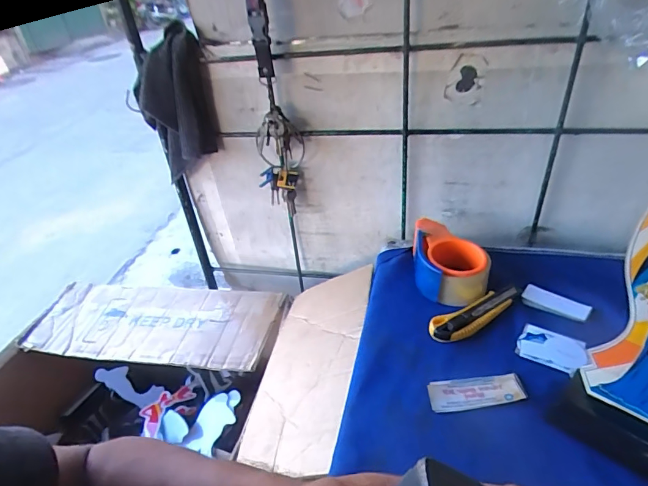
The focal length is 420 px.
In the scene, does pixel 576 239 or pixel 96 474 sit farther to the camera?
pixel 576 239

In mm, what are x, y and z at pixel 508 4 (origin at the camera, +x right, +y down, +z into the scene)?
(243, -314, 556)

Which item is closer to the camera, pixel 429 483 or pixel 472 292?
pixel 429 483

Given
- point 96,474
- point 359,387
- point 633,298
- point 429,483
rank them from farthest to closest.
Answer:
point 359,387, point 633,298, point 96,474, point 429,483

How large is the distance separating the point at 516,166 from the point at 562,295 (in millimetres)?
200

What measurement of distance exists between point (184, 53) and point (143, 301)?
48.9 centimetres

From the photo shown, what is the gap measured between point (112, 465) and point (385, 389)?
0.296 m

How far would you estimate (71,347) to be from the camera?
0.790 meters

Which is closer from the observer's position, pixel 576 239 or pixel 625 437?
pixel 625 437

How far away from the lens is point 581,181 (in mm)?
629

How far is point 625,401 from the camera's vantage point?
401 mm

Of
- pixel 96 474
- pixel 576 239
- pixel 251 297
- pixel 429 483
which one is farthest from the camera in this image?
pixel 251 297

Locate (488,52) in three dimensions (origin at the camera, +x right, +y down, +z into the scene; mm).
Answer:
(220, -254, 566)

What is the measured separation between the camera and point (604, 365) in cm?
39.8

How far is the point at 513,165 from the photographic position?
2.092 feet

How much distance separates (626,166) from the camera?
59.9 centimetres

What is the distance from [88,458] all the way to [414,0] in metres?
0.671

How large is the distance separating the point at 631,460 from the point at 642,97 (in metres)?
0.419

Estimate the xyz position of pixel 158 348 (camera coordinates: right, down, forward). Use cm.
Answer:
(-29.9, 19.1, 76.6)

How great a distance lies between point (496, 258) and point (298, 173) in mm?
348

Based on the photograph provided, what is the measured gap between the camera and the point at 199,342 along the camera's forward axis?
761mm

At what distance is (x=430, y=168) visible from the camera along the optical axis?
26.58 inches

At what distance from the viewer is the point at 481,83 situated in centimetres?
59.0
